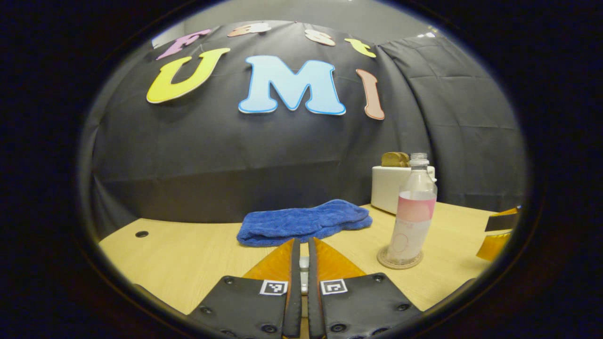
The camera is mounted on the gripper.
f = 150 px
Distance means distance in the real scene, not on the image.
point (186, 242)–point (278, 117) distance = 20.0 in
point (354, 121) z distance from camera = 21.3 in
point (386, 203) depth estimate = 17.7 in
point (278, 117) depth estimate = 18.0 in
